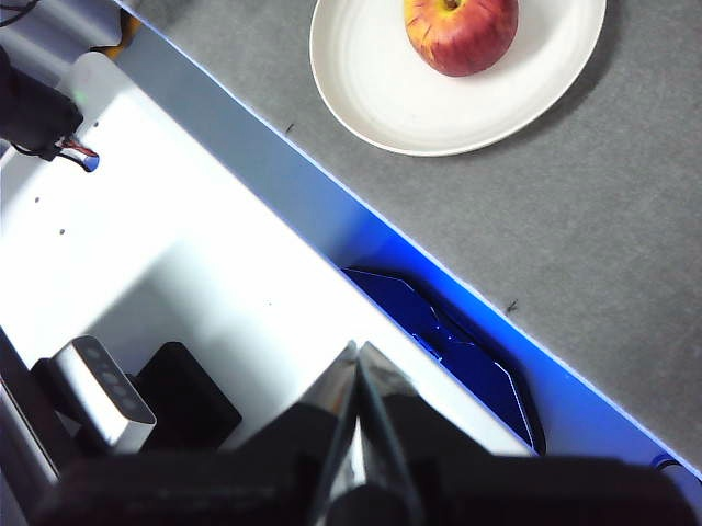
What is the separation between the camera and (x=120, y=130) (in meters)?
0.450

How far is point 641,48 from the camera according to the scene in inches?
12.41

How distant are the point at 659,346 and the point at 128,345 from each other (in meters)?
0.385

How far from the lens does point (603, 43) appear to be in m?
0.324

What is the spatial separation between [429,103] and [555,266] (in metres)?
0.145

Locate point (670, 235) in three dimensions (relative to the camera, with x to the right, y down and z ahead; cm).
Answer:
(18.3, -1.6, 29.2)

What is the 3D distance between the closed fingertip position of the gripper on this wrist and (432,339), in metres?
0.871

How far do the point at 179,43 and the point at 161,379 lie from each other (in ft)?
0.965

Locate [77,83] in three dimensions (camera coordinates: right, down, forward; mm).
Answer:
(-273, -172, 479)

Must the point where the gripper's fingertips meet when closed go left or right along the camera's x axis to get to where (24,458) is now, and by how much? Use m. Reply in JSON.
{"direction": "left", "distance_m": 0.174}

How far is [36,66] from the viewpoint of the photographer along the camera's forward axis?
129.9 cm

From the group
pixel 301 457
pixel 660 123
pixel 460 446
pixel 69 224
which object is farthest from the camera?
pixel 69 224

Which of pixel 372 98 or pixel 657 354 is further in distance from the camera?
pixel 372 98

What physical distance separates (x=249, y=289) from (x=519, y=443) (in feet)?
0.708

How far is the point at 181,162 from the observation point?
421mm

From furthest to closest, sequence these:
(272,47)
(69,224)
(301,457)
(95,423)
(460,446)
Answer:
(69,224) > (272,47) > (95,423) > (460,446) > (301,457)

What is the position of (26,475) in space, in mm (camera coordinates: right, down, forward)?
(-171, 110, 254)

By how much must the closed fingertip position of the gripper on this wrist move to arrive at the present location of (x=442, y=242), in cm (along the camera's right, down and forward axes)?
(5.7, -3.9, 20.4)

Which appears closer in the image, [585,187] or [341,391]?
[341,391]

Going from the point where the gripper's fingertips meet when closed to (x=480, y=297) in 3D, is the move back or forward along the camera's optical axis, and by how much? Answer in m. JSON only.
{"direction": "forward", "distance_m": 0.191}

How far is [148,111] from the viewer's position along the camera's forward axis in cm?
44.4

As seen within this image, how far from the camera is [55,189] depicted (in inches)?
18.43

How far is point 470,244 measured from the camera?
1.087ft

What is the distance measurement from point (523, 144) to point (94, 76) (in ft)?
1.316

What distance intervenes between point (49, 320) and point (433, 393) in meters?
0.351

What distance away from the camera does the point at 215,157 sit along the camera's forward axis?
0.411m

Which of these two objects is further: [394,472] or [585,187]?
[585,187]
